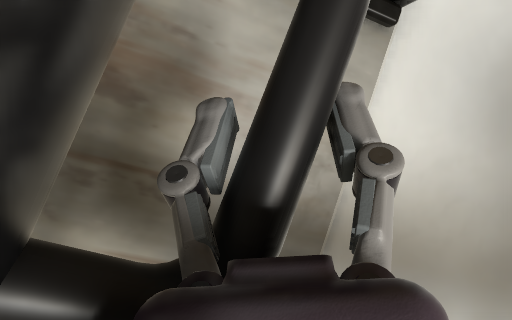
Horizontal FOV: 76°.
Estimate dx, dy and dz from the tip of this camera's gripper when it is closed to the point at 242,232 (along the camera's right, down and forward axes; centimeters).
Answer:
(-1.1, 3.5, -2.3)

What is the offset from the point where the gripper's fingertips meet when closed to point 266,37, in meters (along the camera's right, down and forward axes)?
(0.002, -0.099, 0.184)

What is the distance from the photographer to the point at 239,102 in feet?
1.004

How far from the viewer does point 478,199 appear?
0.393m

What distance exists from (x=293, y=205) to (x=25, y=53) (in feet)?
0.249

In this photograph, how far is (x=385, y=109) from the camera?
350 mm

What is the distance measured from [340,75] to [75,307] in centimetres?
9.6

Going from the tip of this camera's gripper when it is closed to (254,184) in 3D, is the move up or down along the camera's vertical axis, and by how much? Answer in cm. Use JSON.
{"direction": "down", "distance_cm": 2.1}

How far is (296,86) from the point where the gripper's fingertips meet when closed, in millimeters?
24

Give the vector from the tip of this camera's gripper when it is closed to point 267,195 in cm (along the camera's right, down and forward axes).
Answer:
(-0.4, 2.4, -2.3)

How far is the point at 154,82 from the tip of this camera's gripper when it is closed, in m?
0.201

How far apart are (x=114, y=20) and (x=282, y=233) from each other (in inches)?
2.82

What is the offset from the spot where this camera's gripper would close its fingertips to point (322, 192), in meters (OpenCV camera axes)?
(0.061, 0.047, 0.218)

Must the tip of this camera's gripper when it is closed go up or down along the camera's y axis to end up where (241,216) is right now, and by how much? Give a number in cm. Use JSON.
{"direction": "down", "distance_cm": 3.0}

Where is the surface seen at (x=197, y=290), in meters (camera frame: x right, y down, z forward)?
(-0.011, 0.025, 0.062)

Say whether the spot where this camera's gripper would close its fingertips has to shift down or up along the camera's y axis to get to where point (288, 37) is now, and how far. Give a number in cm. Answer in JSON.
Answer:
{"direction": "up", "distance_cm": 2.5}

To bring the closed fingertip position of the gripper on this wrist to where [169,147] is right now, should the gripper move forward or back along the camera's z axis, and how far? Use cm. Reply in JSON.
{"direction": "forward", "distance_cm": 17.9}

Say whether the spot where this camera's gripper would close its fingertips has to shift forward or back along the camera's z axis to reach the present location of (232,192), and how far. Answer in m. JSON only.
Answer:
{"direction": "back", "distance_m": 0.019}

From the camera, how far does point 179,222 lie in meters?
0.087

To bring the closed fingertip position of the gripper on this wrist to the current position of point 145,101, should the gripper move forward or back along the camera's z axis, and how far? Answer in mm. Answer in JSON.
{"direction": "forward", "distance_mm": 169}
